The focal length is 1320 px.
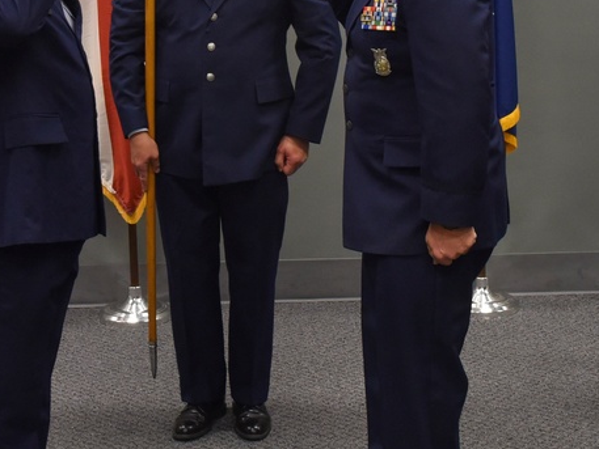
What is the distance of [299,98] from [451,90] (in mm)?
1078

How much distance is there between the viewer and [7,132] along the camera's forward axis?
2588mm

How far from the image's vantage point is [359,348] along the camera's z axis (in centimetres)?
441

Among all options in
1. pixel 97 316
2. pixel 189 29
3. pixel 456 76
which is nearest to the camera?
pixel 456 76

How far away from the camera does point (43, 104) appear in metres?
2.61

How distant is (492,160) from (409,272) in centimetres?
28

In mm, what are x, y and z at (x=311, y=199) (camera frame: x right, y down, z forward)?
(45, -94, 4960)

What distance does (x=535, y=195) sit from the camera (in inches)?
197

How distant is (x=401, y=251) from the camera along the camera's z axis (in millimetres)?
2598

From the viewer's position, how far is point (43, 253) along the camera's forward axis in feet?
8.80

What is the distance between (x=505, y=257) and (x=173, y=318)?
1.82 m

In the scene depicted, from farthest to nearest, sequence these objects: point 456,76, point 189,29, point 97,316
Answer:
point 97,316, point 189,29, point 456,76

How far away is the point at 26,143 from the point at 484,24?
0.92 m

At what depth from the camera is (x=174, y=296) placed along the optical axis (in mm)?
3568

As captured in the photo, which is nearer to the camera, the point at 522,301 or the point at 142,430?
the point at 142,430

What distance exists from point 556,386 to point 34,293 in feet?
6.04

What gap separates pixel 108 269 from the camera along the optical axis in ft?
16.2

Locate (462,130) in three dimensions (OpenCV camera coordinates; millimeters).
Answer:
(305, -177, 2465)

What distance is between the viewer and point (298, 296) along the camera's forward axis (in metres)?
5.02

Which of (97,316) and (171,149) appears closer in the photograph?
(171,149)

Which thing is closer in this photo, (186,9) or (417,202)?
(417,202)

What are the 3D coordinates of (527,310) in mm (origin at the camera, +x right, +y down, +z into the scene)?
(827, 313, 4779)

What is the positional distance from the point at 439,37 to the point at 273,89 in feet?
3.49
